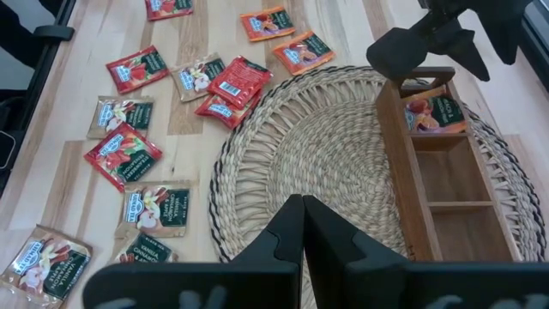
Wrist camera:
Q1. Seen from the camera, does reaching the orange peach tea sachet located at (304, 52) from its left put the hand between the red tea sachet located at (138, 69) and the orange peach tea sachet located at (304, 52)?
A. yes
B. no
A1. A. yes

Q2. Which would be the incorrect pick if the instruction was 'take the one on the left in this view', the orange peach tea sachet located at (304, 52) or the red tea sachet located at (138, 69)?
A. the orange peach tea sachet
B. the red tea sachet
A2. A. the orange peach tea sachet

